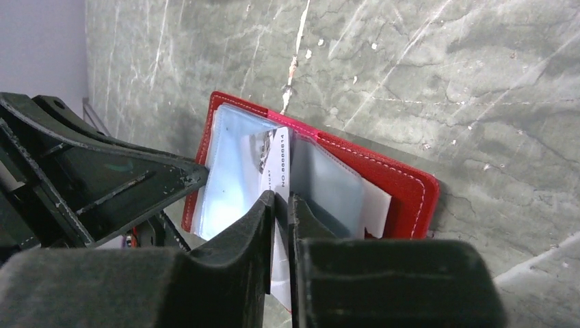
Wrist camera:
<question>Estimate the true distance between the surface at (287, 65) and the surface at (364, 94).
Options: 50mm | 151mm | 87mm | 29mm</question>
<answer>50mm</answer>
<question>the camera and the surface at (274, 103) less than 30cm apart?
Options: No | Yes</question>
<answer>Yes</answer>
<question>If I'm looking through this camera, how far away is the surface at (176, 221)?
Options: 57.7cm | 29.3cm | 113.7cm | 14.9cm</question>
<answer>29.3cm</answer>
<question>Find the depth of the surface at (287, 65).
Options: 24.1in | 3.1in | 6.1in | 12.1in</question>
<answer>6.1in</answer>
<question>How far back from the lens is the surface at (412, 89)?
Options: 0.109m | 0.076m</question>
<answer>0.109m</answer>
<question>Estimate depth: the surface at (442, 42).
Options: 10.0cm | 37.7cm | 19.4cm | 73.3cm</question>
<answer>10.0cm</answer>
